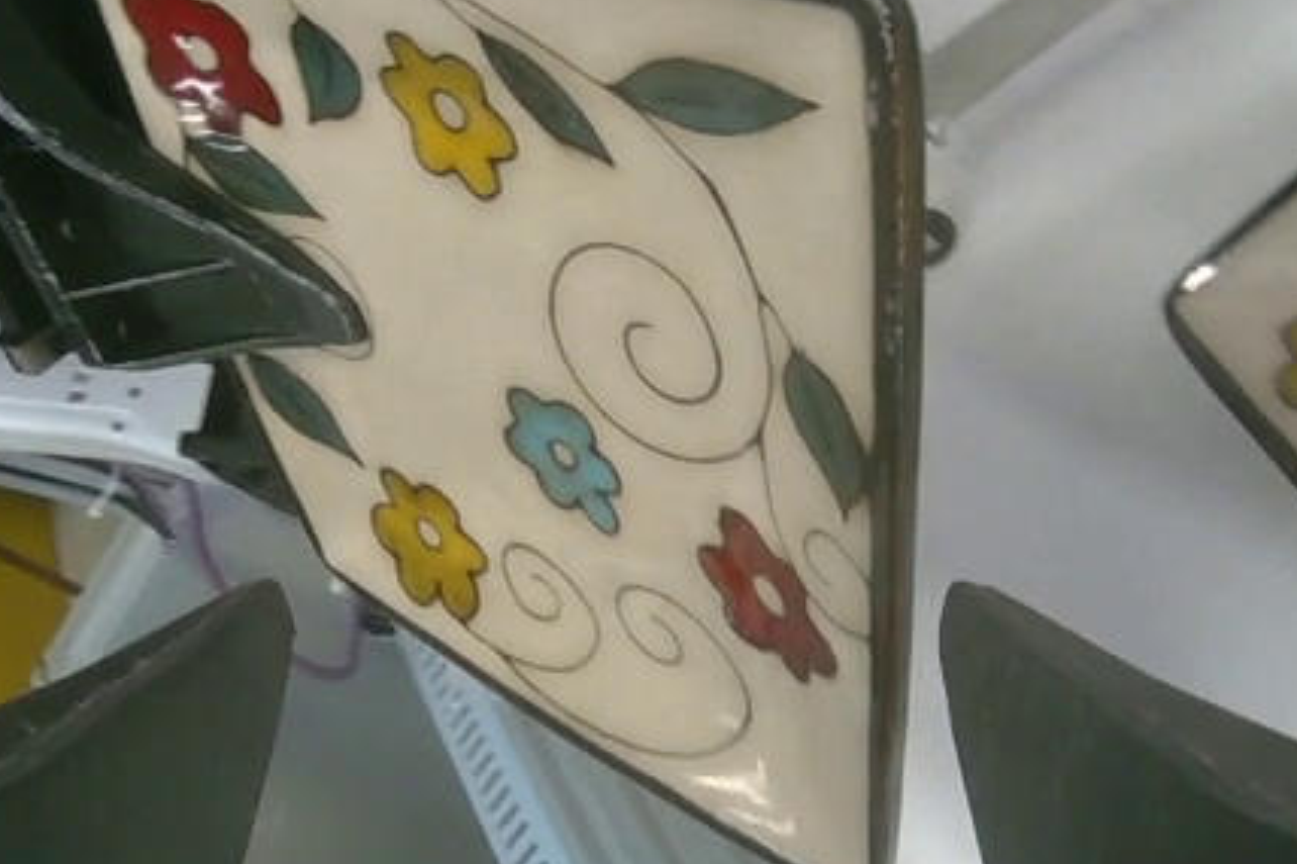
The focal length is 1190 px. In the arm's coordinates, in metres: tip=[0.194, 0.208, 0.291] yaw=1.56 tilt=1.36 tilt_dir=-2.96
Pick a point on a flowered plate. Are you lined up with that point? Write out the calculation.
Flowered plate: at (601, 171)
Going straight down, the gripper lands at: (1281, 816)
Gap right in the picture ~ -0.011 m
Gap up in the picture ~ 0.081 m
Picture right, in the arm's axes = (cos(yaw), sin(yaw)) = (cos(1.56), sin(1.56)) = (0.011, 1.000)
Picture up, in the arm's axes = (-sin(yaw), cos(yaw)) = (-1.000, 0.011)
Move = gap right * picture right + gap up * picture up = -0.011 * (0.011, 1.000) + 0.081 * (-1.000, 0.011) = (-0.081, -0.010) m
Goal = tip + move = (0.194, 0.208) + (-0.081, -0.010) = (0.113, 0.198) m
Distance to move = sqrt((-0.081)**2 + (-0.010)**2) = 0.082 m
Lined up (within 0.02 m)? 0.082 >= 0.02, so no
